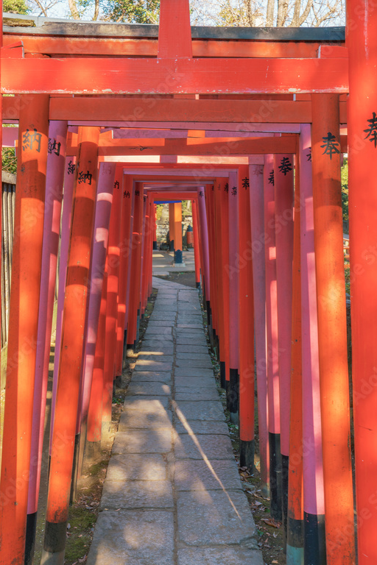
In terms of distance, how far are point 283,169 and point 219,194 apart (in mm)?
2902

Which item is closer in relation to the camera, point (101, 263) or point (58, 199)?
point (58, 199)

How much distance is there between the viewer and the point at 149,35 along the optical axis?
2.81 m

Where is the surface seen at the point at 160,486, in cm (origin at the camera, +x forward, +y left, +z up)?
(438, 22, -162)

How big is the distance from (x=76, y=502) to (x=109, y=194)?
2484 mm

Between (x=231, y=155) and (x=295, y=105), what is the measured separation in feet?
3.35

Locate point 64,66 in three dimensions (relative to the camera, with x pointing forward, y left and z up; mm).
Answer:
(2094, 487, 849)

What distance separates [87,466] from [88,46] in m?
3.50

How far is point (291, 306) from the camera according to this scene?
3.49 metres

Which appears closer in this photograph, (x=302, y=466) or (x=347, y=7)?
(x=347, y=7)

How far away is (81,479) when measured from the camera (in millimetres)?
4560

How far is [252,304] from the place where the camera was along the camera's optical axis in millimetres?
4562

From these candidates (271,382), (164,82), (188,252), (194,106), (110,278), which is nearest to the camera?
(164,82)

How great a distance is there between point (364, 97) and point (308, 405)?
1516 mm

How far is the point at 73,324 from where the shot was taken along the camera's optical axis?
350 cm

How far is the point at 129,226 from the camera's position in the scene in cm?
691

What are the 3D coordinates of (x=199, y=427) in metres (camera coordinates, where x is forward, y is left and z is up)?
(5.61, -0.12, -1.48)

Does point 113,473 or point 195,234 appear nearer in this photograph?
point 113,473

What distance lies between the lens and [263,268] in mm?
4212

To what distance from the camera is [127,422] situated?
18.8 ft

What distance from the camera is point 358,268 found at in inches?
84.1

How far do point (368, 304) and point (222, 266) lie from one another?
4.02 m

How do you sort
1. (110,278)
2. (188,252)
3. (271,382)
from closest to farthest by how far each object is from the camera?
(271,382), (110,278), (188,252)
